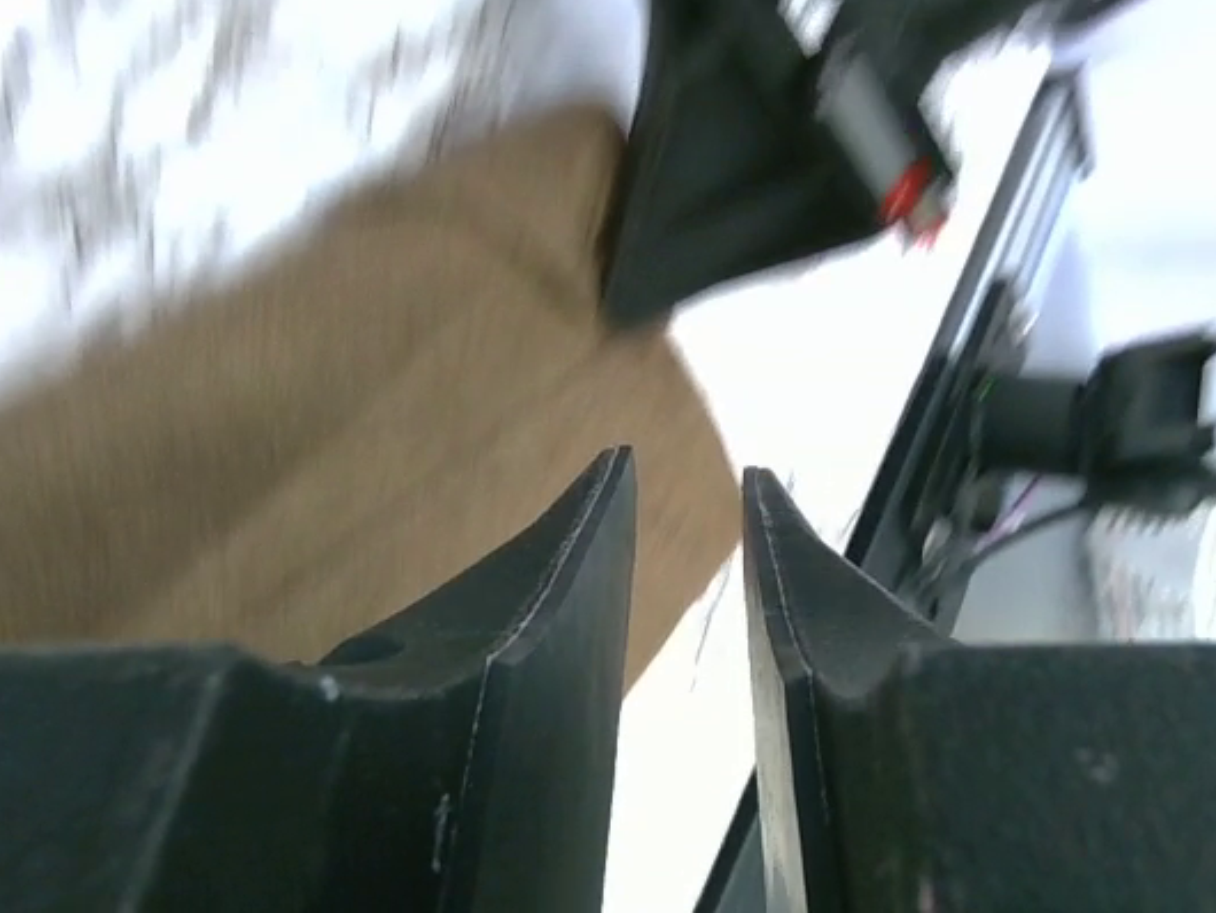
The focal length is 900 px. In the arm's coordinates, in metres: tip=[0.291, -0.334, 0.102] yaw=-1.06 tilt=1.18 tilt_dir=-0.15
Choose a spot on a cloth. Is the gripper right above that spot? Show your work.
Cloth: pixel (258, 475)
Going straight down, the gripper lands at: (370, 447)
Error right in the image ≈ -0.026 m
Error up in the image ≈ -0.003 m
Image right, in the arm's axes = (cos(yaw), sin(yaw)) = (cos(-1.06), sin(-1.06)) = (0.489, -0.872)
Image up, in the arm's axes = (-sin(yaw), cos(yaw)) = (0.872, 0.489)
Move = error right × image right + error up × image up = -0.026 × (0.489, -0.872) + (-0.003) × (0.872, 0.489) = (-0.015, 0.021) m
Target = tip + move = (0.291, -0.334) + (-0.015, 0.021) = (0.276, -0.313) m
Distance to move = √((-0.015)² + 0.021²) = 0.026 m
Lined up (within 0.02 m)? 0.026 ≥ 0.02, so no
